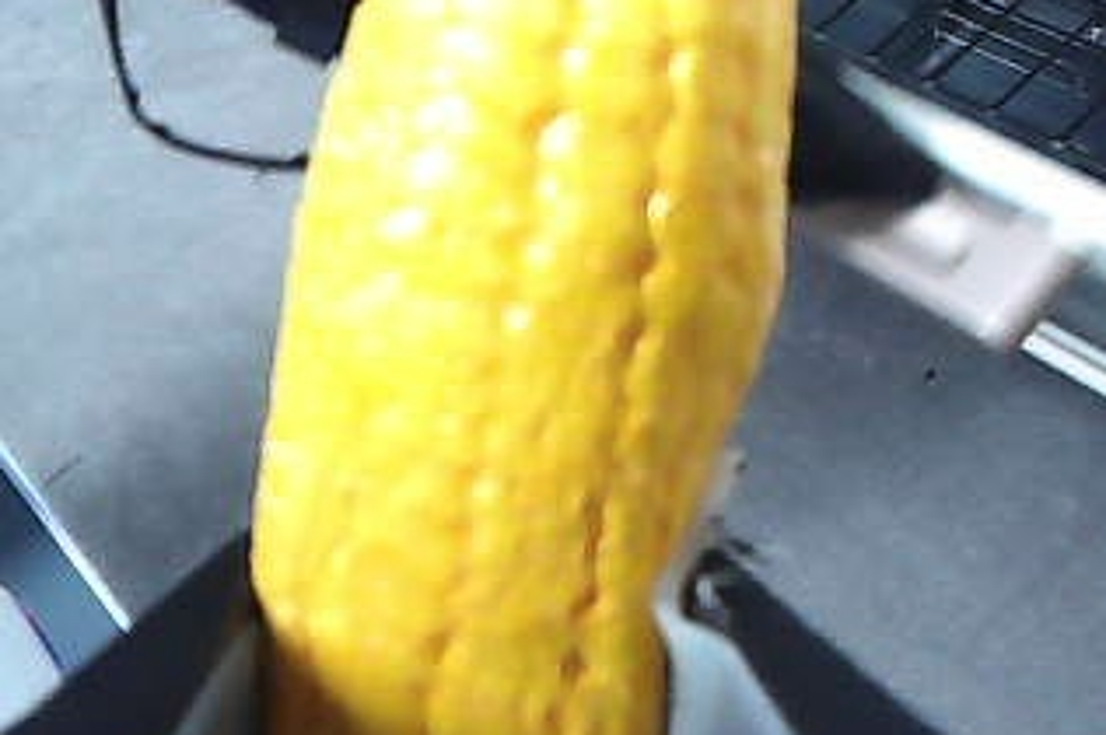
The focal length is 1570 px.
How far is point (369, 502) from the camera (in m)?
0.11
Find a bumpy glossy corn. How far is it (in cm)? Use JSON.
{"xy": [533, 313], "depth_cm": 10.6}
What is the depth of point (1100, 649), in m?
0.45
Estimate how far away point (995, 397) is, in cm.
51.8
